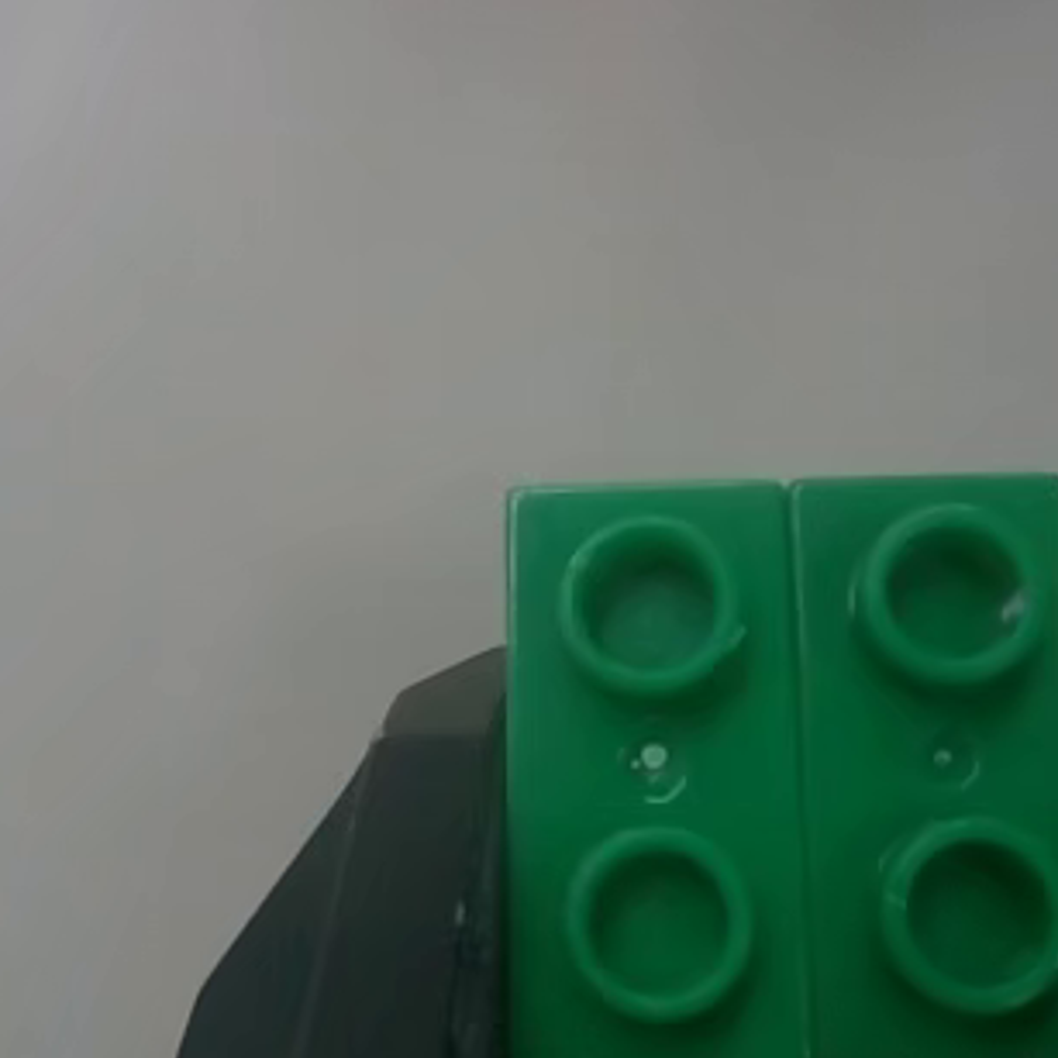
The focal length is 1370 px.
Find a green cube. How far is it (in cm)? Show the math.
Pixel: (653, 746)
Edges: (507, 786), (796, 776)
Size in pixels = √((796 - 507)² + (786 - 776)²) = 289 px
True size ≈ 1.6 cm
Distance = focal length × true size / size in pixels = 1370 × 1.6 / 289 = 7.6 cm
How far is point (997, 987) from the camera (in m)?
0.070
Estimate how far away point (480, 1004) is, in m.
0.066
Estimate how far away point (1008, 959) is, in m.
0.073
